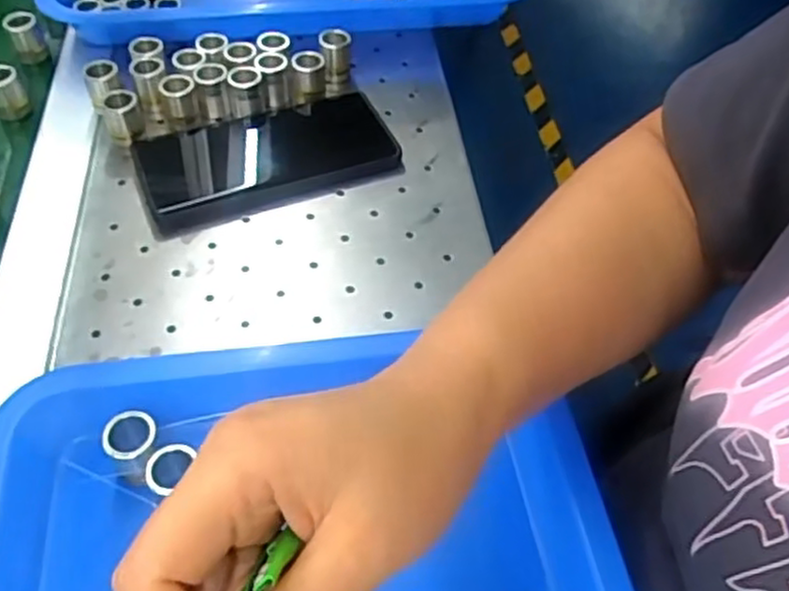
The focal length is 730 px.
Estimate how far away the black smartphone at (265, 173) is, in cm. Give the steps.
Edge pixels: (140, 192), (391, 130)
Physical size parallel to the image plane ≈ 17.0 cm
Size in pixels = √((391 - 140)² + (192 - 130)²) = 259 px
Depth = focal length × physical size / size in pixels = 730 × 17.0 / 259 = 47.9 cm
